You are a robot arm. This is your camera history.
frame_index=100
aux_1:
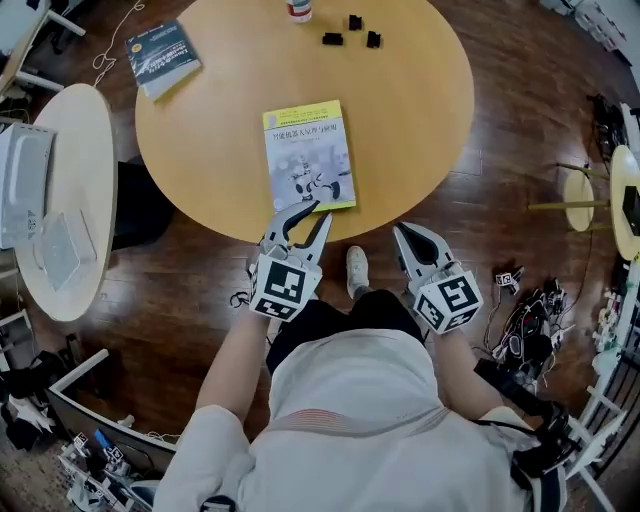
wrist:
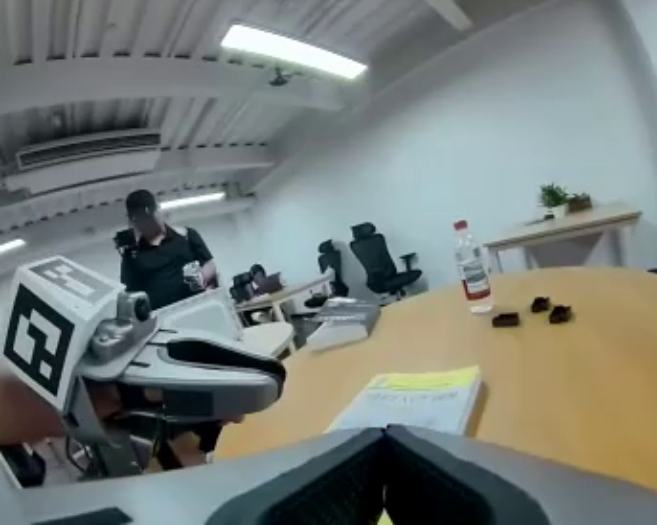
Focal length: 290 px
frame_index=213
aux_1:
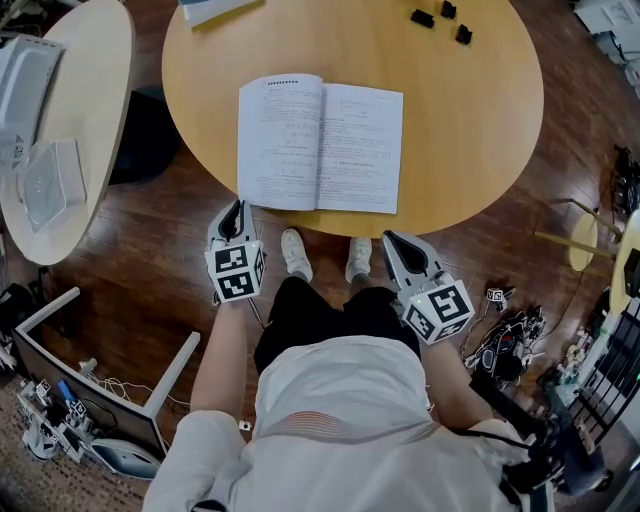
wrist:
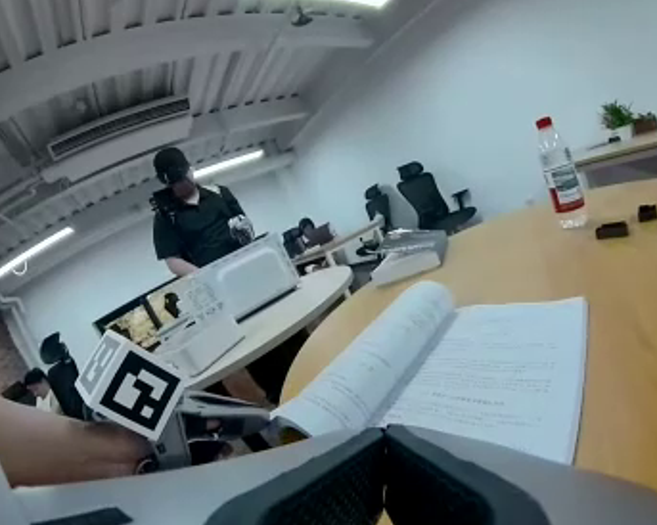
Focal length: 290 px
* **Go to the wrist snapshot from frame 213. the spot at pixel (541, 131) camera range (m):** 0.45
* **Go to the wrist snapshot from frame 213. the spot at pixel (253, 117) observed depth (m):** 3.92
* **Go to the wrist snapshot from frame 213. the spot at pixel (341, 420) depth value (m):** 0.25
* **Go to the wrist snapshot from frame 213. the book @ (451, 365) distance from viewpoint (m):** 0.28
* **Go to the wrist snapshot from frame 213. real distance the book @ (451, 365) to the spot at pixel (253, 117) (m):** 4.39
